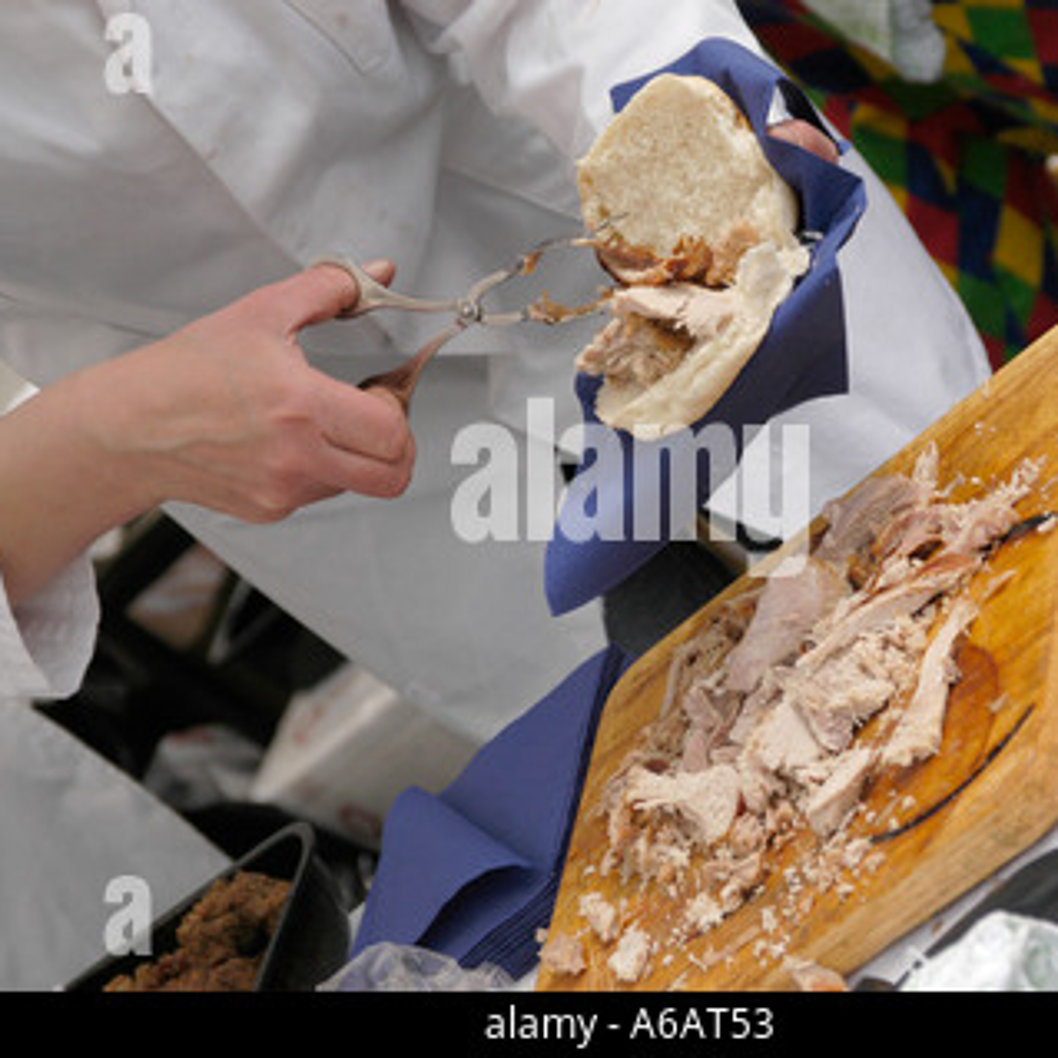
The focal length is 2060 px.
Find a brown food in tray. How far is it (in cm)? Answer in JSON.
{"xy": [217, 940], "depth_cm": 101.2}
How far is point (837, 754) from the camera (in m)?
0.801
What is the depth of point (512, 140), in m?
1.144
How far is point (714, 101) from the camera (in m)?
0.872
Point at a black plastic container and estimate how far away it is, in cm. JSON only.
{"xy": [293, 933], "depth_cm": 98.7}
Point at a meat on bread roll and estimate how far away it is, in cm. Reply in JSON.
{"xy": [684, 253], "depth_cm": 88.4}
